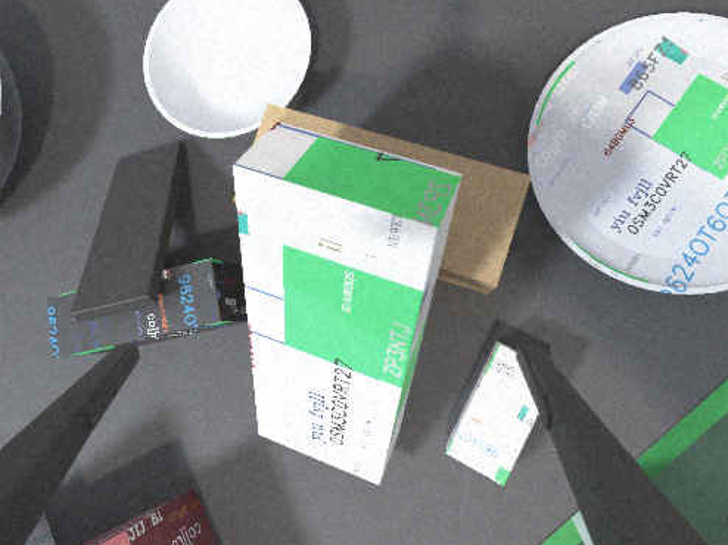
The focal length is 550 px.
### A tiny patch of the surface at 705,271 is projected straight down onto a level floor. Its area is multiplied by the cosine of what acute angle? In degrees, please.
25°

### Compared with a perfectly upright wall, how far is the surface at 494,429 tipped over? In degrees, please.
90°

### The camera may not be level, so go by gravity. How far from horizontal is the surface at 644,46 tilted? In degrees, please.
22°

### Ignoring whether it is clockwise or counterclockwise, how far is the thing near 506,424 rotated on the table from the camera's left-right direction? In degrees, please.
63°

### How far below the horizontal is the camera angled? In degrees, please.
79°

